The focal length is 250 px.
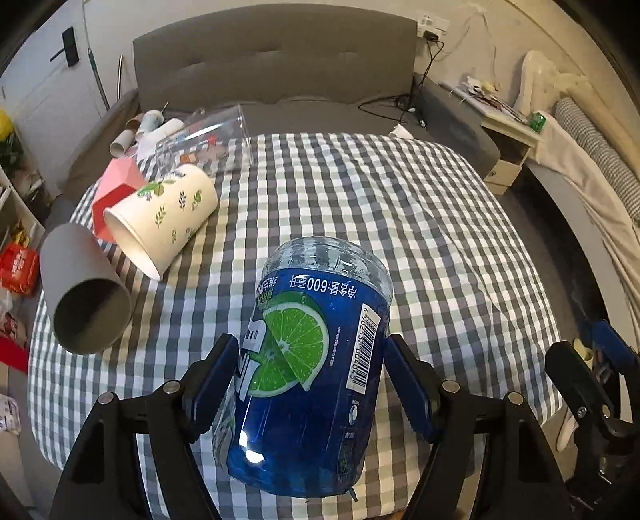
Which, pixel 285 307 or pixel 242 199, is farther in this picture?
pixel 242 199

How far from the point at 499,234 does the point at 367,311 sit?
24.0 cm

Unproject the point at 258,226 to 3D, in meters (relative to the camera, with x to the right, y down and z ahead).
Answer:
(-0.045, -0.041, 0.207)

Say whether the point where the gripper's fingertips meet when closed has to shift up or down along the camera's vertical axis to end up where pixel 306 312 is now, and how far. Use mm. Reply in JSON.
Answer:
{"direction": "up", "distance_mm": 21}

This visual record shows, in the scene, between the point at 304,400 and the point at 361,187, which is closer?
the point at 304,400

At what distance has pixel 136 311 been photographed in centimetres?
16.1

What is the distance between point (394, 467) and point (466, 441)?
10.6cm

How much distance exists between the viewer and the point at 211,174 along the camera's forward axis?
0.773ft

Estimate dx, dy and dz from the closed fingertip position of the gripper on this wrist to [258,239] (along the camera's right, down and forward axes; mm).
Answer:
(-43, -64, 70)

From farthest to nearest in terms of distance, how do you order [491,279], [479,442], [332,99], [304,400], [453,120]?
[332,99] → [453,120] → [491,279] → [479,442] → [304,400]

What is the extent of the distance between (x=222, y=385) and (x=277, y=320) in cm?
3.4

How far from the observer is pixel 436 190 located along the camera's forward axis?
9.70 inches

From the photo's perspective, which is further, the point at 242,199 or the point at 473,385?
the point at 242,199

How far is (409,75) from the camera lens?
0.714 m

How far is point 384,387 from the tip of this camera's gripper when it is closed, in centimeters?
6.4

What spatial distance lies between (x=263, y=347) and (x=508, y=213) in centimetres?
146.3

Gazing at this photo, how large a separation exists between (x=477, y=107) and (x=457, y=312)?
1.047m

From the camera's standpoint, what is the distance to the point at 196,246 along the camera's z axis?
195 mm

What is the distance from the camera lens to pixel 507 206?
1025 millimetres

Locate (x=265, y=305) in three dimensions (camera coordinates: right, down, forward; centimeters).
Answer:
(-1.9, 1.3, 10.0)

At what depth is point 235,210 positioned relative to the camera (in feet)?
0.707

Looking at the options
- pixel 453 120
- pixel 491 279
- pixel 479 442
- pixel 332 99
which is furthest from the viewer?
pixel 332 99

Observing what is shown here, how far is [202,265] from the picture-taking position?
185 millimetres

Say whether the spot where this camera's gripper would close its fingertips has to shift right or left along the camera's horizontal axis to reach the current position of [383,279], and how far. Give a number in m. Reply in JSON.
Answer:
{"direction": "right", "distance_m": 0.034}

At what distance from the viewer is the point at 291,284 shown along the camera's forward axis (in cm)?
9.9

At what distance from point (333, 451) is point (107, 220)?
0.210m

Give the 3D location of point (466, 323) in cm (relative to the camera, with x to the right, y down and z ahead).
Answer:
(12.4, 3.9, 16.7)
